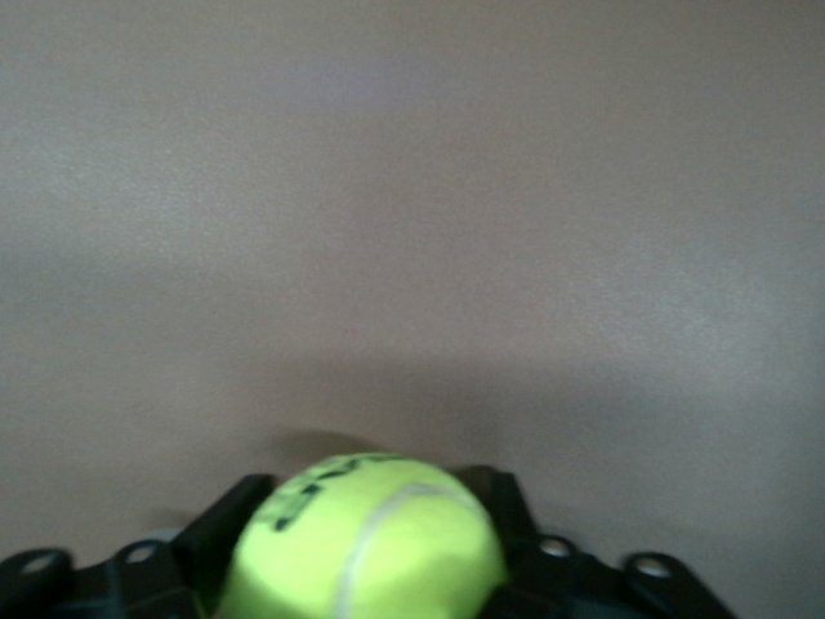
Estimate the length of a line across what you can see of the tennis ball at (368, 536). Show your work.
Physical size: about 6.1 cm
Edge pixels: (240, 536), (496, 536)
Size in the image = 496 - 240 = 256 px
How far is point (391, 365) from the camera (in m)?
0.150
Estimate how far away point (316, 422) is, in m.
0.148
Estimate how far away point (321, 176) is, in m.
0.148
